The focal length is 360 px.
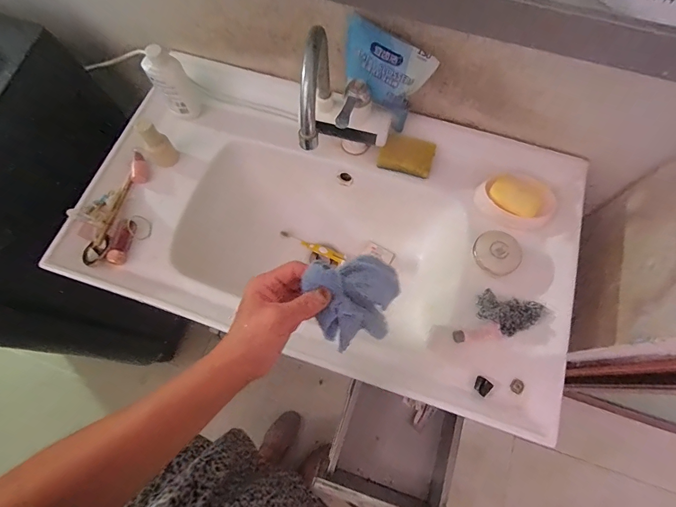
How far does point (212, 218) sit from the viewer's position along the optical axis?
26.05 inches

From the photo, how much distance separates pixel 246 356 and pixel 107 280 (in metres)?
0.369

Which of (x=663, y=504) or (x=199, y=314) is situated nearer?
(x=199, y=314)

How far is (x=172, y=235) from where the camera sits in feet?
2.001

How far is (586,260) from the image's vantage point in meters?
0.669

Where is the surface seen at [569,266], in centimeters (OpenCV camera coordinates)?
(36.4, 2.1, 57.0)

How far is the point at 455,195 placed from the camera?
63.5cm

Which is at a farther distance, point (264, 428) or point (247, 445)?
point (264, 428)

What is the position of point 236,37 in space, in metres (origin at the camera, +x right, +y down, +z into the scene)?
(-0.178, -0.377, 0.633)

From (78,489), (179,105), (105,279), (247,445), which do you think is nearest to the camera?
(78,489)

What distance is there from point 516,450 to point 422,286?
797 millimetres

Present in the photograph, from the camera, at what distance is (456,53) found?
0.519 metres

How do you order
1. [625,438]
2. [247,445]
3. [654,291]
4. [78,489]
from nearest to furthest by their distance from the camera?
[78,489] → [654,291] → [247,445] → [625,438]

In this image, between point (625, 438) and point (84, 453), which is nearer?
point (84, 453)

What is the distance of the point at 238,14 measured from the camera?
1.865 ft

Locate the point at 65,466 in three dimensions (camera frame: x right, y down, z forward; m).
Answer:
(-0.212, 0.165, 0.281)

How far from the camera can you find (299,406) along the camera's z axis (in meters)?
1.219

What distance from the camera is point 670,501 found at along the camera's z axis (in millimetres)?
1033

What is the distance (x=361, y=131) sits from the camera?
55.7 centimetres

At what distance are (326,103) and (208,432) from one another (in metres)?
1.046

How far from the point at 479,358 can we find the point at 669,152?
42.3cm

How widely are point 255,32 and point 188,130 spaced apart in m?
0.210

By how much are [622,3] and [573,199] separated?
0.342 m
